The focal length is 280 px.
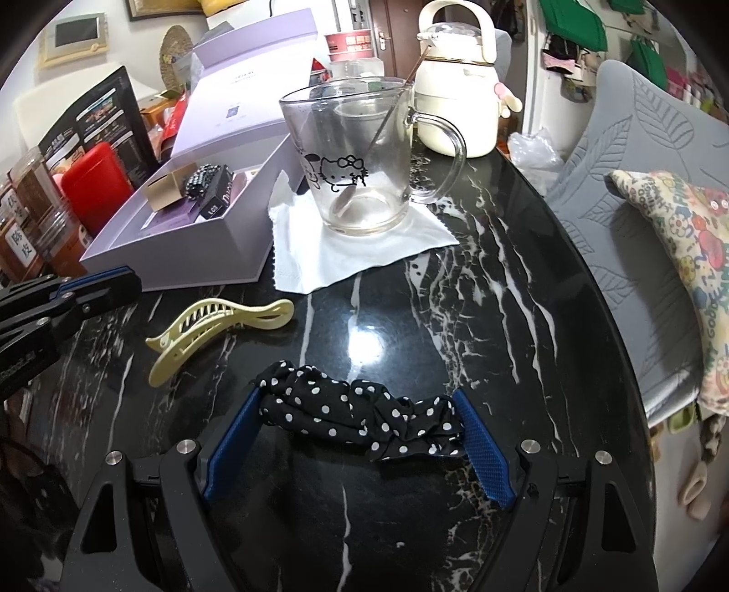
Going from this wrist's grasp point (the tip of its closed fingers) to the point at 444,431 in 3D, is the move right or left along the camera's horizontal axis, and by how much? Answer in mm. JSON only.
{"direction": "right", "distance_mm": 30}

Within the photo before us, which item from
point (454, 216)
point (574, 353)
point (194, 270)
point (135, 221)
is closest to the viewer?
point (574, 353)

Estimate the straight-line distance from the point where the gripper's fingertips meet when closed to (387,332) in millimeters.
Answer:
40

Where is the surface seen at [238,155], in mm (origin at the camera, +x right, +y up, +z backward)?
(-163, 212, -316)

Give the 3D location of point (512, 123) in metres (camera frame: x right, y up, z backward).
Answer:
(0.989, 1.203, -1.300)

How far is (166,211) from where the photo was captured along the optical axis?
26.6 cm

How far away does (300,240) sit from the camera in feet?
0.69

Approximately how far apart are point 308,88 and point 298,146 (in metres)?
0.06

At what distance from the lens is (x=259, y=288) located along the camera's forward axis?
7.51 inches

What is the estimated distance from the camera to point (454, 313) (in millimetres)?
157

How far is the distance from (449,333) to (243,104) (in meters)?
0.39

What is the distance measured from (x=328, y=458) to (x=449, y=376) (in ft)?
0.24

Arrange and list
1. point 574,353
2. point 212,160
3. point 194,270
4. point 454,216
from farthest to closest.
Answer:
point 212,160 > point 454,216 > point 194,270 > point 574,353

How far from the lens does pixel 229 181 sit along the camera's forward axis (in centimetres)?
27.0

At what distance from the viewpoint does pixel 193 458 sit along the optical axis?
65 millimetres

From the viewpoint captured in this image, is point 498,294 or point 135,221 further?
point 135,221

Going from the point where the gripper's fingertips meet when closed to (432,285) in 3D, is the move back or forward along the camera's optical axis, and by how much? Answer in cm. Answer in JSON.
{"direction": "forward", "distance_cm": 4.2}

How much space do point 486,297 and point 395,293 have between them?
0.189ft

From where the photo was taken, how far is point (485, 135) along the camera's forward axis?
0.24 metres

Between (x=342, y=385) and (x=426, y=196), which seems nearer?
(x=342, y=385)

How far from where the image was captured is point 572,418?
4.27 inches

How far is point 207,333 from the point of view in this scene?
161 millimetres

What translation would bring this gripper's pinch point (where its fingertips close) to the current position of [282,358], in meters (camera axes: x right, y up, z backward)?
(-0.045, 0.009, -0.026)

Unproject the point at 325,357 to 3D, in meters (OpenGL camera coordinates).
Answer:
(-0.018, -0.026, -0.152)

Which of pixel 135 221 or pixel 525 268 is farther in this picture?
pixel 135 221

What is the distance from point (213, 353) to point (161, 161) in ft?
1.42

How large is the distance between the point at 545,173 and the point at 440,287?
5.855ft
